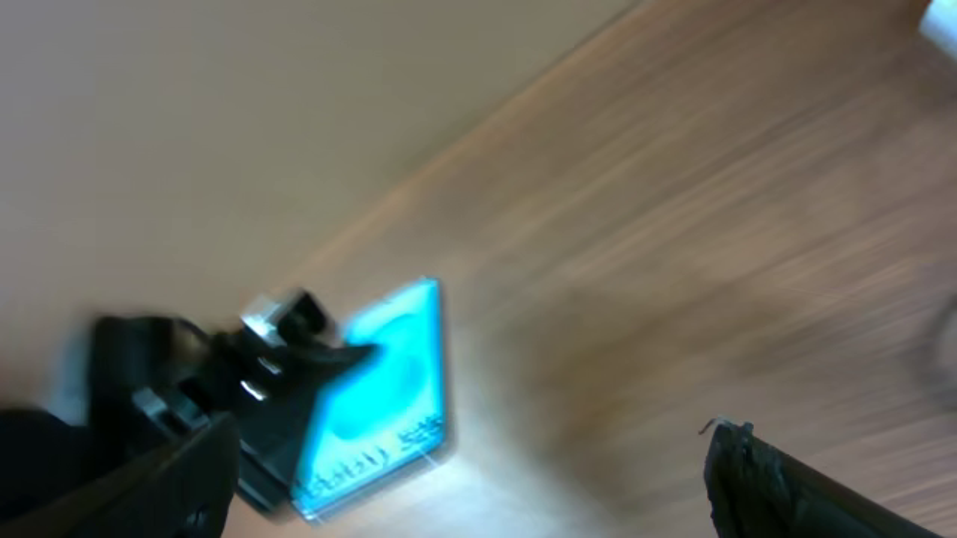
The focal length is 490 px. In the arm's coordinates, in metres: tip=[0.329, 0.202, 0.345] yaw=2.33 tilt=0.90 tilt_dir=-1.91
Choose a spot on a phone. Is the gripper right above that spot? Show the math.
Phone: at (380, 432)
Where the gripper would land: (696, 446)
Gap right in the image ≈ -0.086 m
Gap up in the image ≈ 0.003 m
Image right, in the arm's axes = (cos(yaw), sin(yaw)) = (cos(2.33), sin(2.33)) = (-0.688, 0.725)
Image up, in the arm's axes = (-sin(yaw), cos(yaw)) = (-0.725, -0.688)
Move = gap right × image right + gap up × image up = -0.086 × (-0.688, 0.725) + 0.003 × (-0.725, -0.688) = (0.057, -0.064) m
Goal = tip + move = (0.329, 0.202) + (0.057, -0.064) = (0.386, 0.138) m
Distance to move = √(0.057² + (-0.064)²) = 0.086 m
Lined up (within 0.02 m)? 0.086 ≥ 0.02, so no
